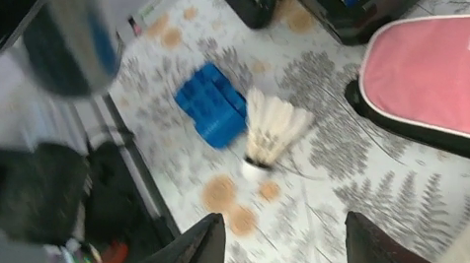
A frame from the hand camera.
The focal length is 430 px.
[request] How much reach is still needed along the approach axis to get level with the shuttlecock located at (271, 131)? Reply in plain English.
[reply] Approx. 189 millimeters.
[request] Need to know: does aligning with the shuttlecock located at (271, 131) require a leftward move of the jaws? Reply YES or NO.
[reply] YES
[request] To get my fingers lined up with the blue block located at (211, 104), which way and how far do I move sideways? Reply in plain English.
[reply] 72 millimeters left, roughly.
[request] Quick check: fingertips to the blue block located at (211, 104), along the approach axis, how far? Reply in plain English.
[reply] 232 millimeters or so.
